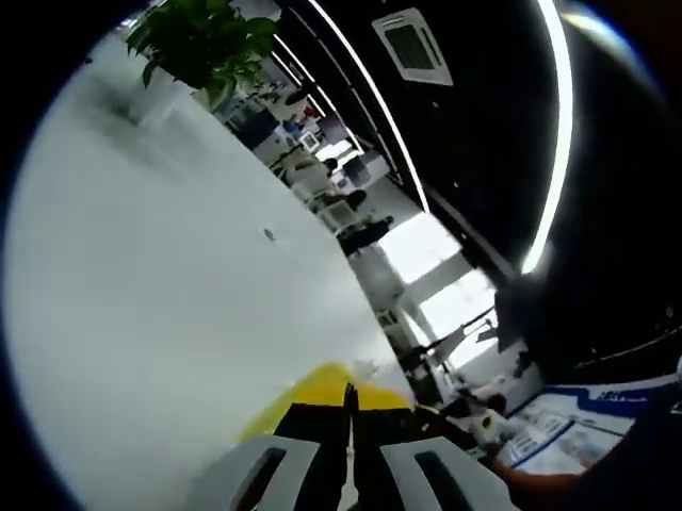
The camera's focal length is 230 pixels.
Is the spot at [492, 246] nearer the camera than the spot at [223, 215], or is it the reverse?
spot at [223, 215]
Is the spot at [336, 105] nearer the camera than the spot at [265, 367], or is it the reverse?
spot at [265, 367]
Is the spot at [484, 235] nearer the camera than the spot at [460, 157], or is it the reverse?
spot at [460, 157]
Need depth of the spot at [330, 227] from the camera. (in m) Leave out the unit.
3.28
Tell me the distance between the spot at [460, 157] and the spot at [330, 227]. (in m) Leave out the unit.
2.45
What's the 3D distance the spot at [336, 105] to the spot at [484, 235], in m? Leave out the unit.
5.50
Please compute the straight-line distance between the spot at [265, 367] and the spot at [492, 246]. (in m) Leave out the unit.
4.61
